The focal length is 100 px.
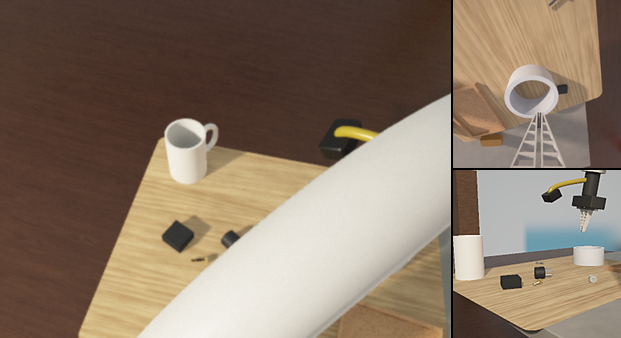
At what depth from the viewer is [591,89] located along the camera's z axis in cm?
23.6

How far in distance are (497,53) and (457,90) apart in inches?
4.21

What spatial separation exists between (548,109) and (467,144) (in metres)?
0.28

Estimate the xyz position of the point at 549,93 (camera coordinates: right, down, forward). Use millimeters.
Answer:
(26, 20, 215)

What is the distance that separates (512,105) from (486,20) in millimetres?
139

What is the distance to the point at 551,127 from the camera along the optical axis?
29.6 cm

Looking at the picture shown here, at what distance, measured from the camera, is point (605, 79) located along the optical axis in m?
0.98

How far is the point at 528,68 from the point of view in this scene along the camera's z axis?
18.0 centimetres

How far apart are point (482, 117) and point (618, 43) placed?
41.45 inches

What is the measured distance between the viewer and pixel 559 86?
0.21 metres

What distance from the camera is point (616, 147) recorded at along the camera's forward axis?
1.68m

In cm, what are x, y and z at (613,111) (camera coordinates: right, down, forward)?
(93.9, 34.1, 122.1)

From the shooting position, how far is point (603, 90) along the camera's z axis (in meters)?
1.04

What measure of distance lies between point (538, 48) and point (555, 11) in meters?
0.06

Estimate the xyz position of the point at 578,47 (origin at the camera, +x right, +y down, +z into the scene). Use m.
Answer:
(0.076, -0.067, 0.185)

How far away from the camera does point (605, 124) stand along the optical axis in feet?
4.37

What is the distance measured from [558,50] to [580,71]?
0.216ft

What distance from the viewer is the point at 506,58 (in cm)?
18.7
